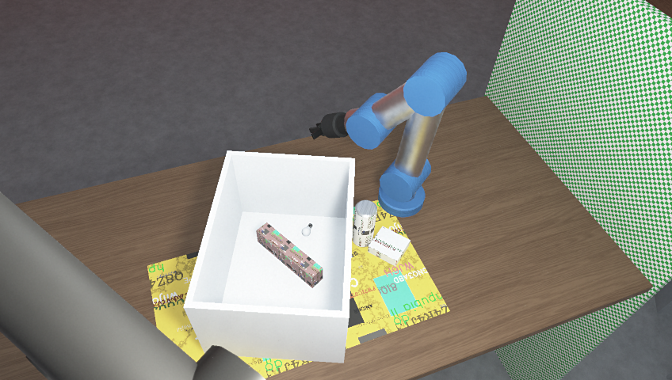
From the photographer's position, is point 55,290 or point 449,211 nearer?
point 55,290

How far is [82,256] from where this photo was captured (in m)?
1.19

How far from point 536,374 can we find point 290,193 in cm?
122.3

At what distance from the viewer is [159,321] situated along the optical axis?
1.09 m

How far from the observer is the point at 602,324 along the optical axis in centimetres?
139.0

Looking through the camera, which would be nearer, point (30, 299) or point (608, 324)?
point (30, 299)

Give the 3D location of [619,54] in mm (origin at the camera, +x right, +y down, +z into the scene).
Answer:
(653, -313, 1117)

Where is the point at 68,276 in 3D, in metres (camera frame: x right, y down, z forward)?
(-0.218, 0.071, 0.394)

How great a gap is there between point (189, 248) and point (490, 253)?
760mm

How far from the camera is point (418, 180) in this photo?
1.22m

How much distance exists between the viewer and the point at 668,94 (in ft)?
3.37

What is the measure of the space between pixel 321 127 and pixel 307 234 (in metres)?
0.29

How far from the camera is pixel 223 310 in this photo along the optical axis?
0.88 meters

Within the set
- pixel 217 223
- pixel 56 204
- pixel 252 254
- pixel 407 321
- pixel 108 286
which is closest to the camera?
pixel 108 286

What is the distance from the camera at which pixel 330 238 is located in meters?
1.25

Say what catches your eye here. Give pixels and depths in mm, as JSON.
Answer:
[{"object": "can", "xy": [364, 223], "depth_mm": 1153}, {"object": "box", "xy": [290, 255], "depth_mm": 1151}]

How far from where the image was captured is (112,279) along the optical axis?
1.16 meters

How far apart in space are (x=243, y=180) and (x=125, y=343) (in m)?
0.83
